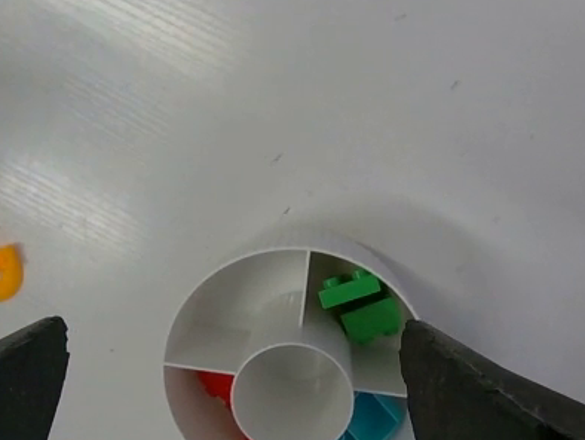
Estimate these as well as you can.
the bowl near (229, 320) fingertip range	9.4 in.
